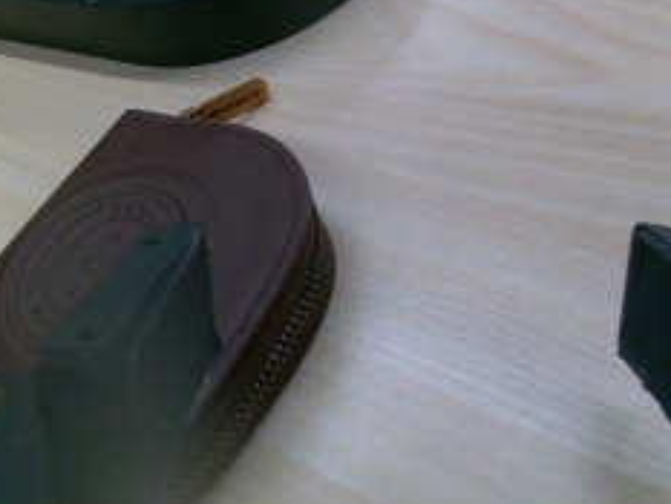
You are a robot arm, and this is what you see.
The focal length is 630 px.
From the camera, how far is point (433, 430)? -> Point (433, 430) appears at a camera distance of 14.2 cm.
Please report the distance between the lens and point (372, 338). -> Relative to the camera, point (372, 338) sits at a depth of 15.7 cm.
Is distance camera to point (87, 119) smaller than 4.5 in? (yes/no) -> no
